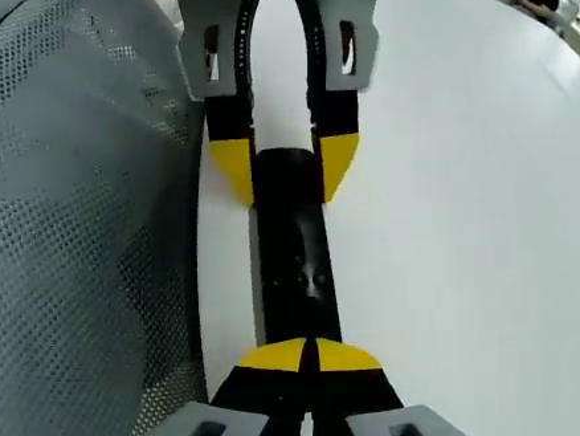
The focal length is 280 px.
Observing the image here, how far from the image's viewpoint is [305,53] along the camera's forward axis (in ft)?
0.813

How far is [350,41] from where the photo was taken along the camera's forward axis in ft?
0.382

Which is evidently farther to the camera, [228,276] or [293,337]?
[228,276]

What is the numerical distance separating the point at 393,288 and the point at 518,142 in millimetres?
216

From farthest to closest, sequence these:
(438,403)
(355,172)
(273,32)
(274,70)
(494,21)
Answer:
(494,21)
(273,32)
(274,70)
(355,172)
(438,403)

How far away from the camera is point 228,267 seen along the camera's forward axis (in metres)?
0.157

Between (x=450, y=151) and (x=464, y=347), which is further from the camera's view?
(x=450, y=151)

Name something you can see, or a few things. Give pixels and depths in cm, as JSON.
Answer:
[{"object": "remote", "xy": [295, 261], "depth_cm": 14.9}]

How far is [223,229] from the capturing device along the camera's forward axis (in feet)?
0.546

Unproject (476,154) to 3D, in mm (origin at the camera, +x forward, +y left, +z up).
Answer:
(198, -160, 53)

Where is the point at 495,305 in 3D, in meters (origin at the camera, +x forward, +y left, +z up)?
(0.145, -0.137, -0.062)

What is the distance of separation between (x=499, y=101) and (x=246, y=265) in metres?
0.321

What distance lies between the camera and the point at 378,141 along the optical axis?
0.652 feet

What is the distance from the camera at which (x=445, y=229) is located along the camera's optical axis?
16.9 cm

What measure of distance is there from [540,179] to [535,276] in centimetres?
10.8

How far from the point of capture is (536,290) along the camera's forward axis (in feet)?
0.482

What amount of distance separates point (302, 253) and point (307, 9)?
0.125m

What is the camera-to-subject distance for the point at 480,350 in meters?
0.133
